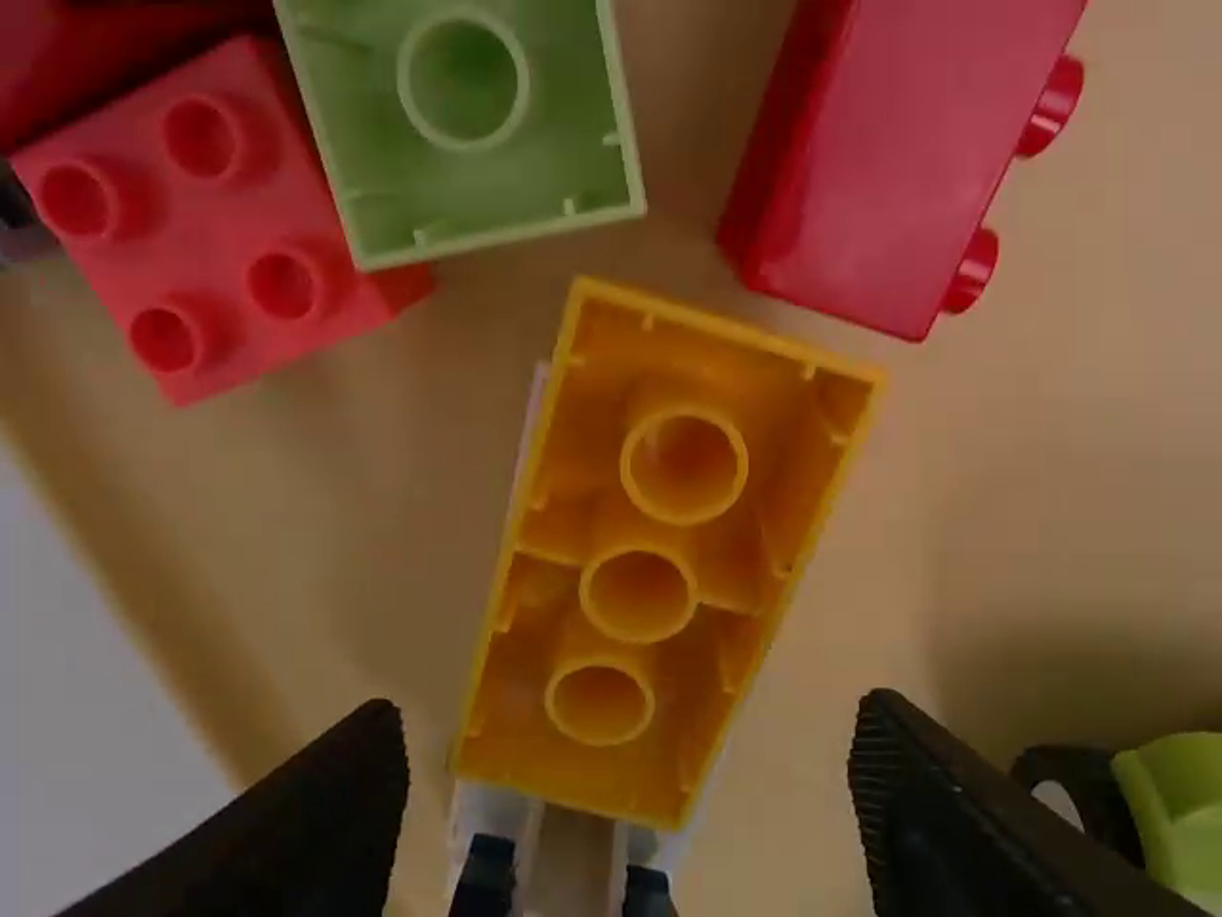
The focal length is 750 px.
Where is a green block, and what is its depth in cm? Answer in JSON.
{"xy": [365, 170], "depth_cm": 8.0}
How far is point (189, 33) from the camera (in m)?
0.078
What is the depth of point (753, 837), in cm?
14.6
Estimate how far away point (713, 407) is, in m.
0.077
